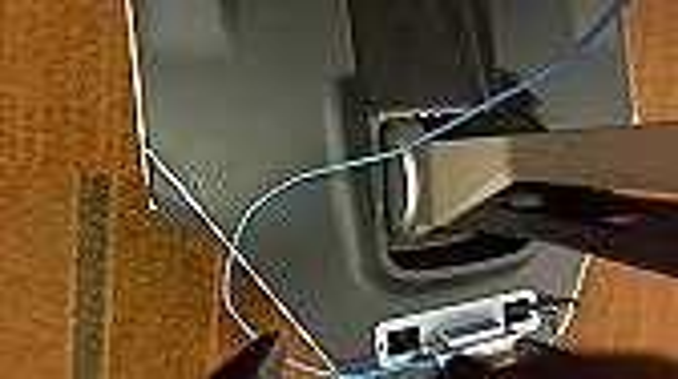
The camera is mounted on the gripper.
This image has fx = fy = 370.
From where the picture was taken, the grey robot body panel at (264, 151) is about 0.393 metres away.
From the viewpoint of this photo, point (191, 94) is 0.374 metres away.
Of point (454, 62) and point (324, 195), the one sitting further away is point (454, 62).
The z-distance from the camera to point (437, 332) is 0.419 metres.
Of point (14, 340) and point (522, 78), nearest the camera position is point (522, 78).
